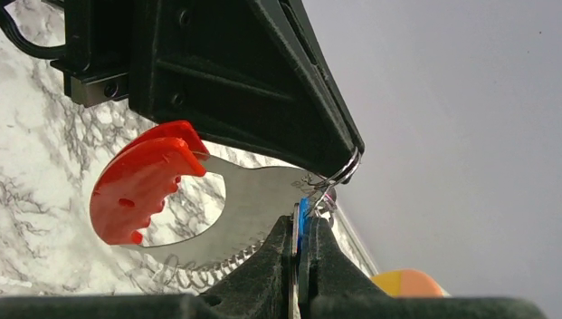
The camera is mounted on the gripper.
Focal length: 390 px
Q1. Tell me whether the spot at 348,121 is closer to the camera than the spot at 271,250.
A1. no

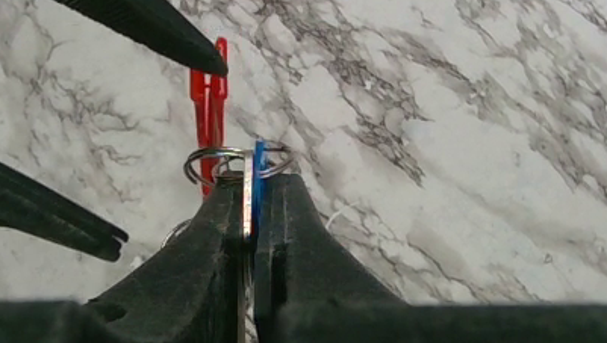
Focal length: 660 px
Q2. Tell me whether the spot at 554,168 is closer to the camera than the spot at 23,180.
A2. no

